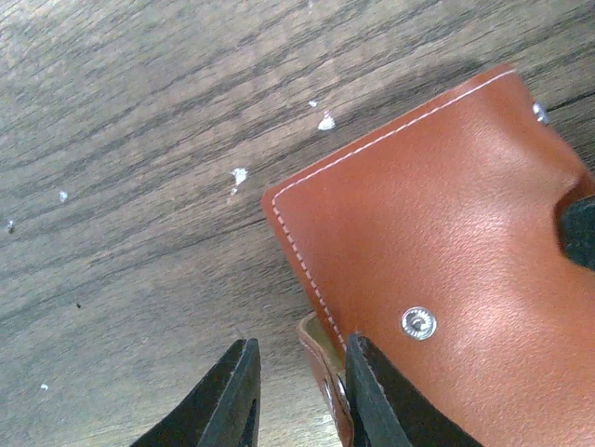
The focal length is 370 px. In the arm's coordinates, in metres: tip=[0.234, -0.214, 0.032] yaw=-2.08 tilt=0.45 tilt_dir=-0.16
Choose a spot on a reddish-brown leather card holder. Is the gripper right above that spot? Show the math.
Reddish-brown leather card holder: at (432, 213)
Spot straight below the gripper: (308, 348)
Gap right in the image: about 0.034 m
Gap up in the image: about 0.037 m
Image right, in the arm's axes = (cos(yaw), sin(yaw)) = (cos(-2.08), sin(-2.08)) = (-0.487, -0.873)
Image up, in the arm's axes = (-sin(yaw), cos(yaw)) = (0.873, -0.487)
Move = gap right * image right + gap up * image up = 0.034 * (-0.487, -0.873) + 0.037 * (0.873, -0.487) = (0.016, -0.048) m
New position = tip + move = (0.234, -0.214) + (0.016, -0.048) = (0.250, -0.262) m
Length of the move = sqrt(0.016^2 + (-0.048)^2) = 0.051 m
Lined up (within 0.02 m)? 0.051 >= 0.02, so no
